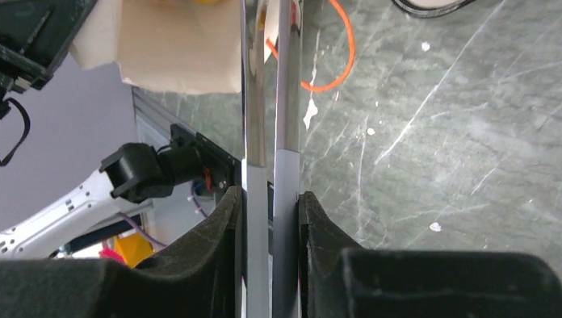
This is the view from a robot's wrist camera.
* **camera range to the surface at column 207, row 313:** 0.073 meters.
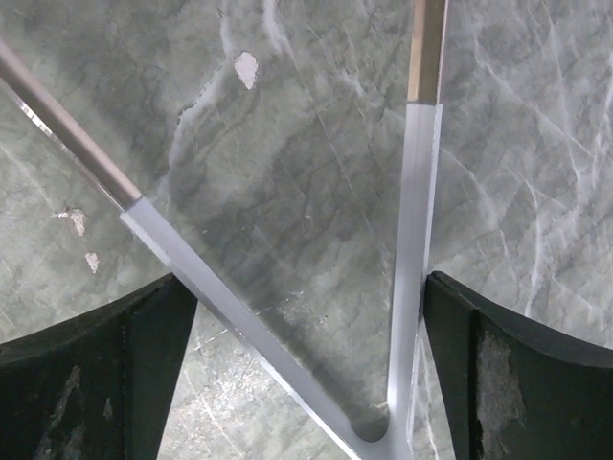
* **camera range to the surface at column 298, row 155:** 0.148 meters.
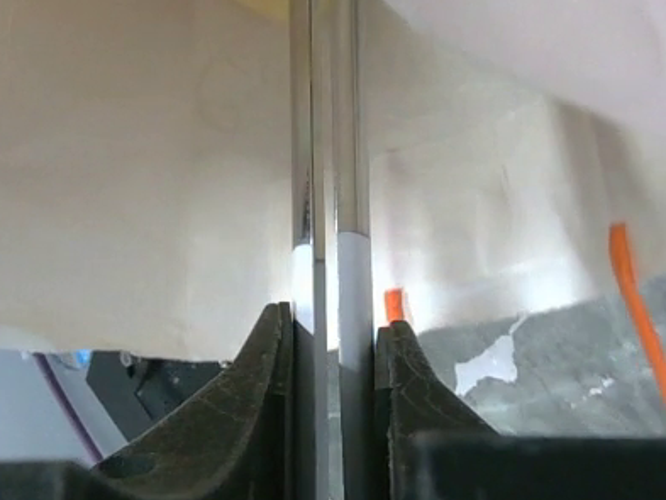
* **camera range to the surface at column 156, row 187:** 0.172 meters.
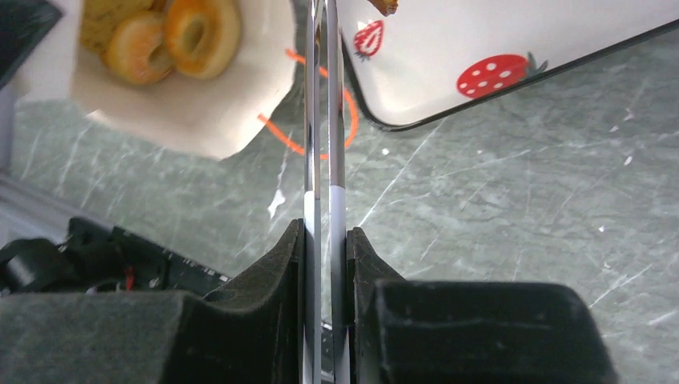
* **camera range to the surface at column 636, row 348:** 0.330 meters.
